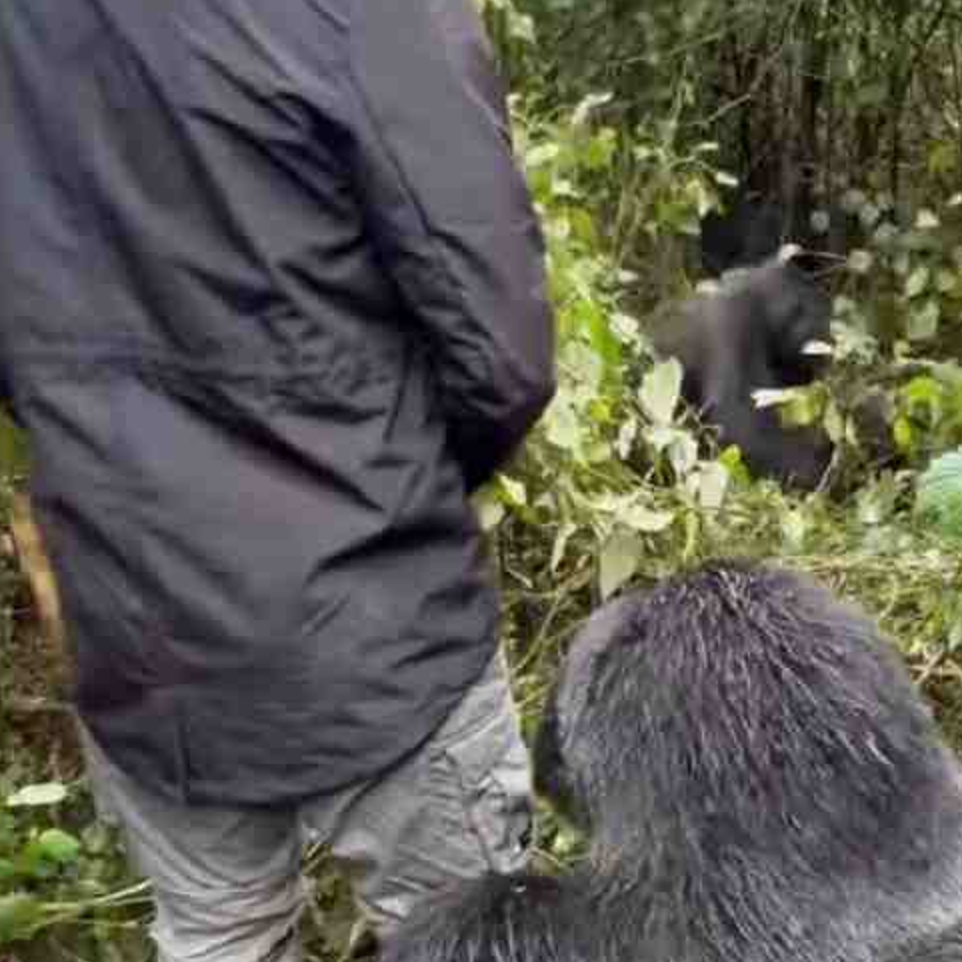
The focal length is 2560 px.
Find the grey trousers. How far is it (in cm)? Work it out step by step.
Pixel: (359, 827)
Endpoints: (155, 927), (527, 767)
Apparent size = sqrt((527 - 155)^2 + (927 - 767)^2) = 405 px
Actual size: about 49.8 cm
Depth = focal length * actual size / apparent size = 2560 * 49.8 / 405 = 314.8 cm
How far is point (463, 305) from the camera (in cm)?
275.5
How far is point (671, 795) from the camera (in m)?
2.603
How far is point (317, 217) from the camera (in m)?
2.530
